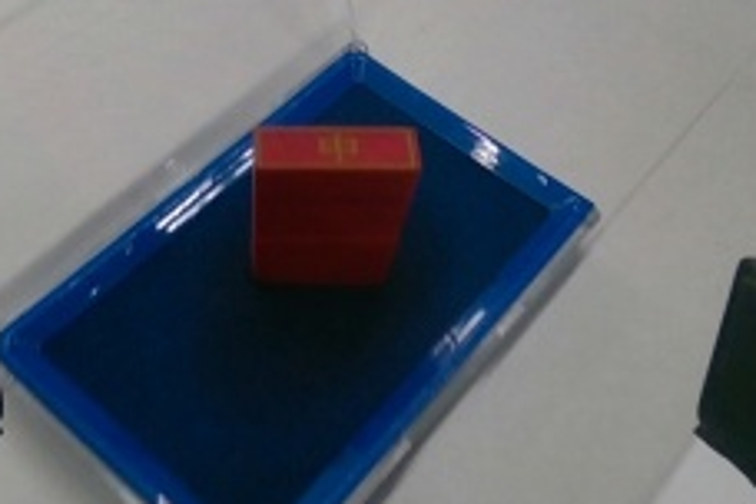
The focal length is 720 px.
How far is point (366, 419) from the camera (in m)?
0.159
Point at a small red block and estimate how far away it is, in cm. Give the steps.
Location: (336, 200)
Edges: (253, 205), (409, 205)
Span in the image = 409 − 253 = 156 px
Actual span ≈ 3.1 cm
Distance from the camera = focal length × actual span ÷ span in the image = 720 × 3.1 ÷ 156 = 14.3 cm
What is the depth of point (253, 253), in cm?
16.2
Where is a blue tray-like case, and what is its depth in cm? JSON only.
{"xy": [197, 445], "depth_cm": 15.4}
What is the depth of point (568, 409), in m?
0.179
